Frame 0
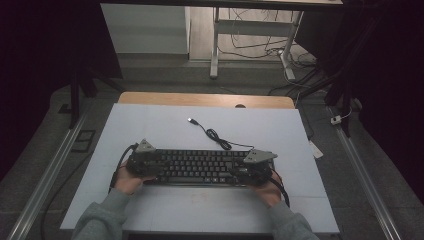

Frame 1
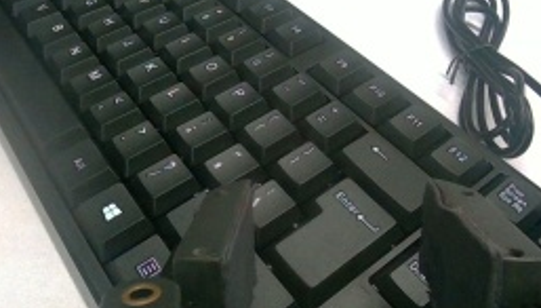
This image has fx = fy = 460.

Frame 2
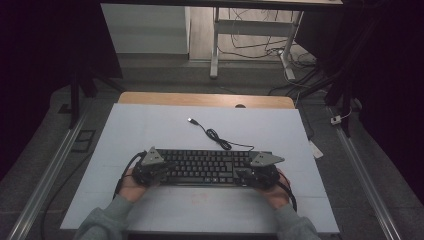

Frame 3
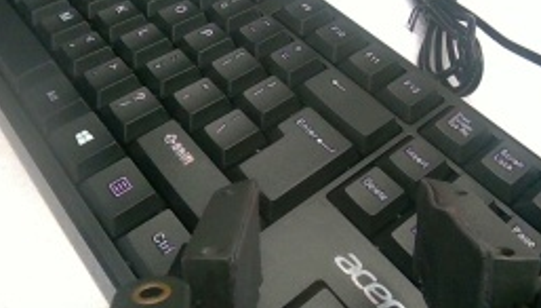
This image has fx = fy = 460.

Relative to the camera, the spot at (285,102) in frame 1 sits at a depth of 165 mm.
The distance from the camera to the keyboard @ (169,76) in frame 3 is 165 mm.
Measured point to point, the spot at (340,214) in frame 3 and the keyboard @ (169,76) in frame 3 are 77 mm apart.
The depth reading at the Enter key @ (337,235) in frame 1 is 130 mm.
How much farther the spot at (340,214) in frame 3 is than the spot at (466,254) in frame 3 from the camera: 62 mm.
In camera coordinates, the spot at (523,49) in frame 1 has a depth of 220 mm.
